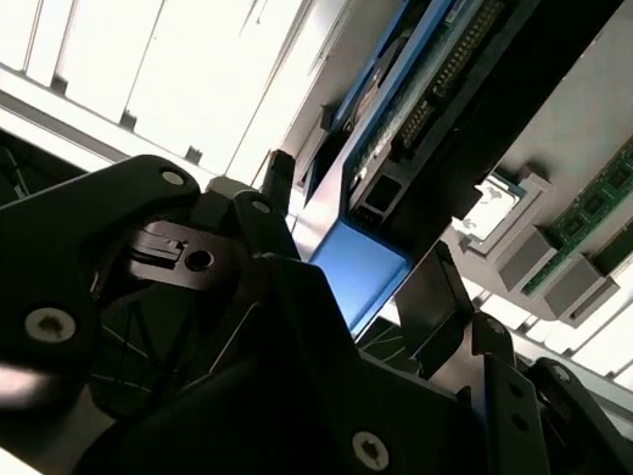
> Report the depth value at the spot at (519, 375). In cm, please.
10.0 cm
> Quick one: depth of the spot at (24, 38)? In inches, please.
9.8 in
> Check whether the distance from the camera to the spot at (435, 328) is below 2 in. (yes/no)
No
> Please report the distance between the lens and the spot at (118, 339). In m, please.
1.392 m
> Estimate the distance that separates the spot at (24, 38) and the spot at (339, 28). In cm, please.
16.2 cm
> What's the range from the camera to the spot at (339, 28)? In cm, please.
24.0 cm
